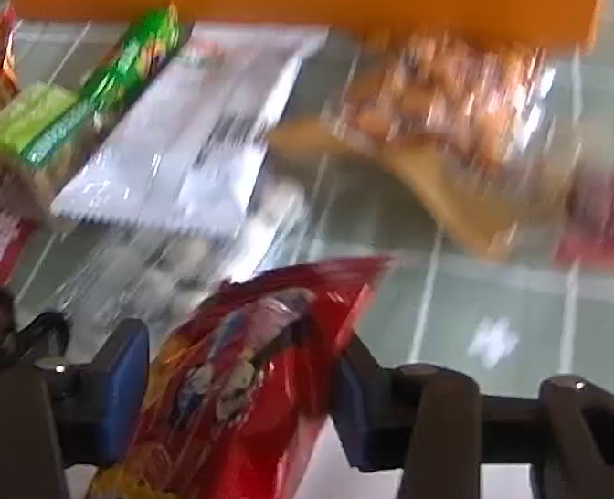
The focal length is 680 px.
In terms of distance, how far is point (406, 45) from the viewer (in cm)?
25.3

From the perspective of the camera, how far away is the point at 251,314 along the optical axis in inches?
5.24

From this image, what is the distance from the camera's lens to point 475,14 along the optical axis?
10.59 inches

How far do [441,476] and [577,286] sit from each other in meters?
0.161

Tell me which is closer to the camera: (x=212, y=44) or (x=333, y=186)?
(x=333, y=186)

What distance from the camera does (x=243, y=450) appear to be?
12.0 centimetres

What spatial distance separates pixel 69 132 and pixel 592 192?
178mm

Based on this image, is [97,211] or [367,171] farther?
[367,171]

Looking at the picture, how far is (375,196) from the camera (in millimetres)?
244

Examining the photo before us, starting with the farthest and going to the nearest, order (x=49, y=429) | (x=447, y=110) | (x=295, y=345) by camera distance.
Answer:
1. (x=447, y=110)
2. (x=295, y=345)
3. (x=49, y=429)

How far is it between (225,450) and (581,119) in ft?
0.657

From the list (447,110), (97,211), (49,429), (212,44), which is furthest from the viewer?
(212,44)

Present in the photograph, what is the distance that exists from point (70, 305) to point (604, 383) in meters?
0.182

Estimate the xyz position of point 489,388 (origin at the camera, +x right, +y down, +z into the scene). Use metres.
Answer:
(0.056, 0.043, 0.201)

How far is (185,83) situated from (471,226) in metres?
0.124

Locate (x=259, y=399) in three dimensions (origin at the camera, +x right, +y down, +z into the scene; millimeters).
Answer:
(-8, 27, 123)

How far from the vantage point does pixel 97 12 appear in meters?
0.320

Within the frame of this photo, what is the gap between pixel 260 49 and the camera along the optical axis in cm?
27.9

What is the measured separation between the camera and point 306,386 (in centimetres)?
12.5

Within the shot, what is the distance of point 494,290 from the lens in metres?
0.219

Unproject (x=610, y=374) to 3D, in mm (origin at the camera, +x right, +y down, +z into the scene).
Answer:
(95, 40, 197)

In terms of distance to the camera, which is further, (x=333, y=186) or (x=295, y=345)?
(x=333, y=186)

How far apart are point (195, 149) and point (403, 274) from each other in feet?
0.263
